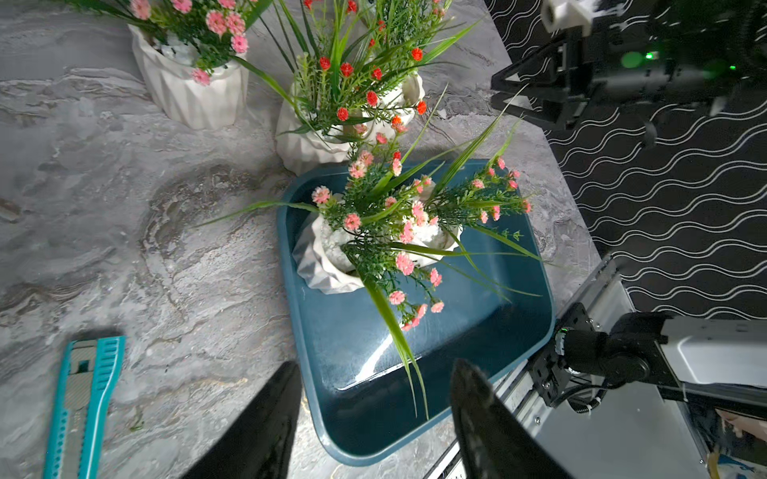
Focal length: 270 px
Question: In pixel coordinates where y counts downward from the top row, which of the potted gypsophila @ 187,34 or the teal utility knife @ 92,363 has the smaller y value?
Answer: The potted gypsophila

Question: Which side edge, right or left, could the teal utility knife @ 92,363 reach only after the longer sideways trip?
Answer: Right

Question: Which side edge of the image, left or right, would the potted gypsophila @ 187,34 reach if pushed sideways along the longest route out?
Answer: Right

